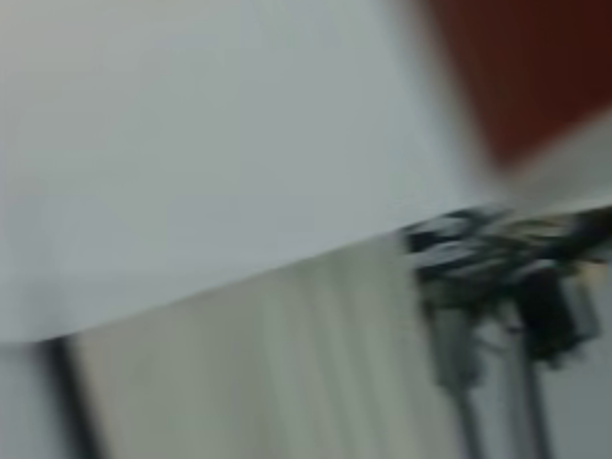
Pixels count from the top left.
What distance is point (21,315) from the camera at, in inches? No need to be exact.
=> 20 inches
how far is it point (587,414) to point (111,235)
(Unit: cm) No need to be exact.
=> 71 centimetres
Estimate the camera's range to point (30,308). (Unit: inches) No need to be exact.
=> 19 inches
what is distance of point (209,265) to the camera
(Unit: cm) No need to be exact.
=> 50 centimetres
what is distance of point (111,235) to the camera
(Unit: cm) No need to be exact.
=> 40 centimetres
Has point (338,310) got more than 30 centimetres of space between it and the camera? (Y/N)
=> Y
